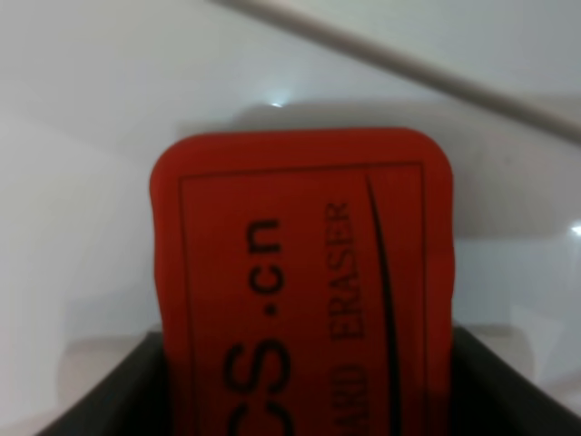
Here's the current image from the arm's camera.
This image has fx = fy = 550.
How far apart are point (81, 167) and point (60, 206) in real space, point to point? Tell me briefly.
Between point (81, 167) and point (60, 206), the distance is 1.0 cm.

How far from the camera would you say point (81, 167) is? Tell me briefly.
The camera sees point (81, 167) at a depth of 11.5 cm.

Estimate depth: the eraser at (300, 272). Tell me briefly.
The camera sees the eraser at (300, 272) at a depth of 9.9 cm.

is point (60, 206) closer than 4.8 cm to the camera
(Y/N)
N

Looking at this photo, what's the depth of point (312, 335)? Tell me briefly.
Point (312, 335) appears at a camera distance of 10.0 cm.

how much further is point (93, 354) than point (188, 368) from the cam
Tell me briefly.
With point (188, 368) set to zero depth, point (93, 354) sits at 2.3 cm.

